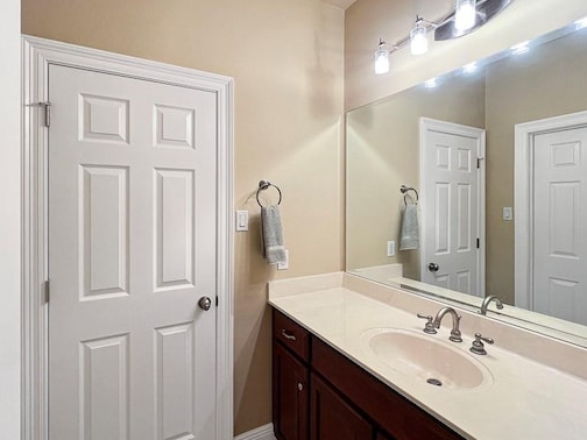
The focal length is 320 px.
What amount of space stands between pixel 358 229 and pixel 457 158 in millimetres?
720

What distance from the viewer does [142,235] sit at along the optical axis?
4.82 feet

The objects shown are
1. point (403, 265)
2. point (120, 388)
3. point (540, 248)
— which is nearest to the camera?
point (540, 248)

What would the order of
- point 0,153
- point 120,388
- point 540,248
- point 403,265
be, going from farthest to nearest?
1. point 403,265
2. point 120,388
3. point 540,248
4. point 0,153

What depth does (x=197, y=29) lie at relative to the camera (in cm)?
159

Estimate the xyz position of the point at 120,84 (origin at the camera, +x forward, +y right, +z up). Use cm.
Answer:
(141, -77, 60)

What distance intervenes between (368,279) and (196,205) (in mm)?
1068

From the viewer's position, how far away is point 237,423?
5.70 feet

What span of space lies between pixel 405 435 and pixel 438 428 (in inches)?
5.4

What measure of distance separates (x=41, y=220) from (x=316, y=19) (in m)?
1.80

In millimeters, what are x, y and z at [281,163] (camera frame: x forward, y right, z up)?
(1826, -69, 327)

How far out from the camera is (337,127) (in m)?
2.03

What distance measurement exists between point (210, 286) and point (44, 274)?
2.25 feet

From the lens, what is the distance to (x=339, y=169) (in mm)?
2046

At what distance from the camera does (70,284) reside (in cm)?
134

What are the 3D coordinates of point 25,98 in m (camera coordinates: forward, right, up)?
(1.22, -1.03, 0.47)

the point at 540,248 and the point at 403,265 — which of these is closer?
the point at 540,248

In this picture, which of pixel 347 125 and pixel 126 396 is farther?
pixel 347 125

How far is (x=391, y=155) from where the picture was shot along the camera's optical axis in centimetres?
185

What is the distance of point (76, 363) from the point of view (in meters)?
1.37

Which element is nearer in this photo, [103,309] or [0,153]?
[0,153]

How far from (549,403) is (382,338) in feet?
1.94

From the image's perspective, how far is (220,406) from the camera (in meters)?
1.67
